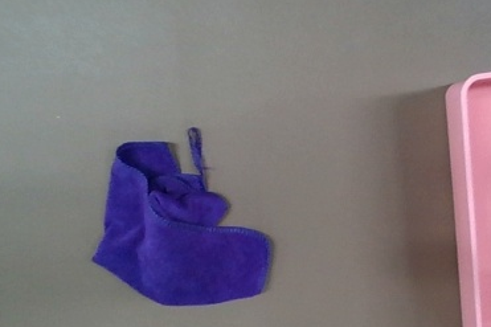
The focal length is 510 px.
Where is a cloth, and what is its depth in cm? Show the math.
Position in the image: (183, 238)
Edge pixels: (157, 142), (194, 305)
Apparent size = √((194 − 157)² + (305 − 142)²) = 167 px
Physical size ≈ 16.9 cm
Distance = focal length × physical size ÷ apparent size = 510 × 16.9 ÷ 167 = 51.6 cm
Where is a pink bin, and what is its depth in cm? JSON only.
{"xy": [467, 283], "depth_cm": 46.7}
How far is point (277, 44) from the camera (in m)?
0.469
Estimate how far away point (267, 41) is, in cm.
46.9
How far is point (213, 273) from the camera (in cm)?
51.7
